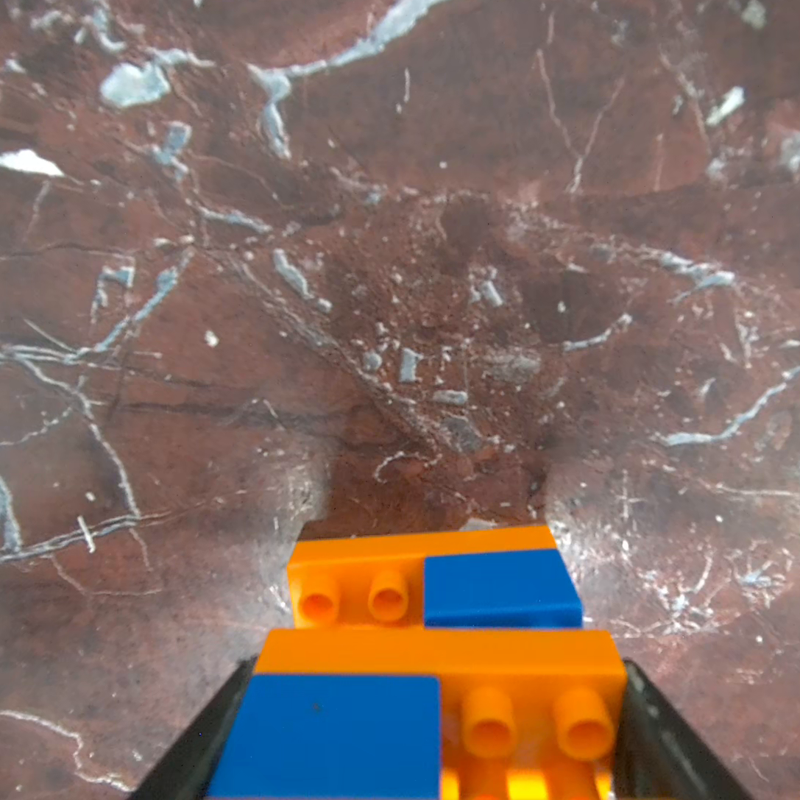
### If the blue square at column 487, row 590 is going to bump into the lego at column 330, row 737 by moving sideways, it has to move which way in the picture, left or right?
left

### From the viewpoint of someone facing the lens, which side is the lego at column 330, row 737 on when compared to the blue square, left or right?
right

